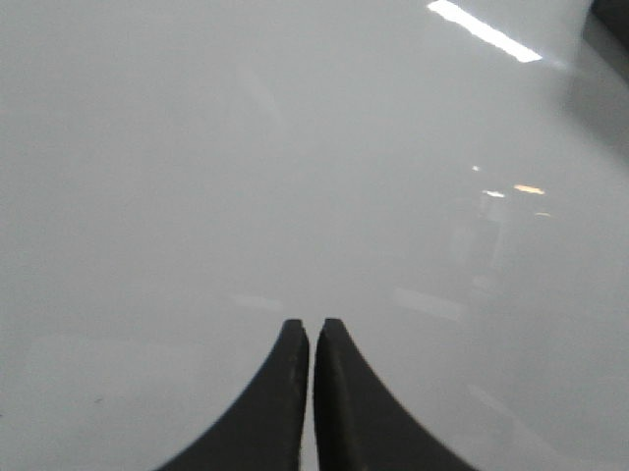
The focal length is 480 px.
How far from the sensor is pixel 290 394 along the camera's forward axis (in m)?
0.08

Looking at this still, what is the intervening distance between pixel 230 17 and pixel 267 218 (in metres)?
0.09

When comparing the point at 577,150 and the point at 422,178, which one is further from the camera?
the point at 577,150

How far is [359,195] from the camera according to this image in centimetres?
24.4

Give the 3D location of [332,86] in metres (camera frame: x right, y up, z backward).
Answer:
(0.009, 0.063, -0.236)

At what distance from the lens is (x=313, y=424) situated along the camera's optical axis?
104 millimetres

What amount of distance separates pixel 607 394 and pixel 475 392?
0.13m

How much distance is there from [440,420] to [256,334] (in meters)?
0.12

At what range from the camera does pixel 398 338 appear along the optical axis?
248mm

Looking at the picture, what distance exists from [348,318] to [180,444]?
92 mm

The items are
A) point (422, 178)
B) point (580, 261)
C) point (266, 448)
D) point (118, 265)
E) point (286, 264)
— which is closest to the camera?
point (266, 448)

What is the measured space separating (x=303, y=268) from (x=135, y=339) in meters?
0.08

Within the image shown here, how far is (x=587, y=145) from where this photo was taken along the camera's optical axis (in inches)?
12.78

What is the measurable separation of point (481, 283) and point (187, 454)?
240mm

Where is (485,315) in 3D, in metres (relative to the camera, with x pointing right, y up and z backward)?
(0.096, -0.057, -0.277)

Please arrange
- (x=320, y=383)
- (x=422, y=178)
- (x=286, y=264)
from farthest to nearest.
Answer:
(x=422, y=178) > (x=286, y=264) > (x=320, y=383)

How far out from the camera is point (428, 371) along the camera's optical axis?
0.26 metres

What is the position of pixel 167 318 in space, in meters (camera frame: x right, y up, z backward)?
(-0.061, -0.042, -0.201)

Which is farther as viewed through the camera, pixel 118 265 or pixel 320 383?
pixel 118 265

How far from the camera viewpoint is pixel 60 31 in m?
0.19

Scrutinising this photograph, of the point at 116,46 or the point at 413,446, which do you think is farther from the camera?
the point at 116,46

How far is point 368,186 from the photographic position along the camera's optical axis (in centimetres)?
24.6

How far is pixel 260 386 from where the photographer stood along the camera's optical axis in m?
0.08
